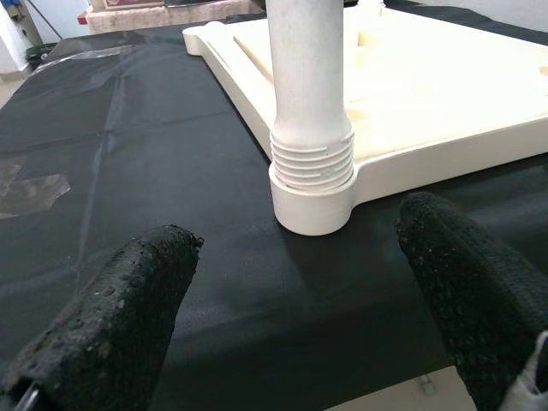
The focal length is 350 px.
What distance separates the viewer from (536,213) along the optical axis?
0.737ft

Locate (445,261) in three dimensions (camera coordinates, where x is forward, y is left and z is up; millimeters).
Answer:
(79, -38, -13)

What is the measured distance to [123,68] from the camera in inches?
21.06

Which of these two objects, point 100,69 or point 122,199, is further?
point 100,69

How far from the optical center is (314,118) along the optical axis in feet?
0.570

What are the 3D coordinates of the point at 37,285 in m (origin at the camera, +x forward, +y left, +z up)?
(0.202, 0.141, -0.047)

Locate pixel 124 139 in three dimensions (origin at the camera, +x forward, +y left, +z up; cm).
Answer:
(34.5, 15.4, 6.6)

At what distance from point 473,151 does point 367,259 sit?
10.9 cm

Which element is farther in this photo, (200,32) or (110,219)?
(200,32)

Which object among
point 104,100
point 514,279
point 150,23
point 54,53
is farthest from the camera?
point 150,23

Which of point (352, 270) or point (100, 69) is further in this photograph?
point (100, 69)

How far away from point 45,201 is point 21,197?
25mm

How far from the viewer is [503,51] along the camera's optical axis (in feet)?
1.247

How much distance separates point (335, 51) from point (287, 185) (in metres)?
0.078

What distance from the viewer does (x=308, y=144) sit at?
0.595ft

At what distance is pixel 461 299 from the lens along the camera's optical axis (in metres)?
0.073

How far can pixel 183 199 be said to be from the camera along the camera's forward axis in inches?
10.25

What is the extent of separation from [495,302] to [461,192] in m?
0.202

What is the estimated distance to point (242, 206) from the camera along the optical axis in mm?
249

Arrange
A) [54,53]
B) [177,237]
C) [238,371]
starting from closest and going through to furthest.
[177,237]
[238,371]
[54,53]

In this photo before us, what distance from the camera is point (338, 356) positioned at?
19.2cm

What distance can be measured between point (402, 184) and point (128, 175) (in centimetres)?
21.7

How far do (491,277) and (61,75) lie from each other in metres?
0.630
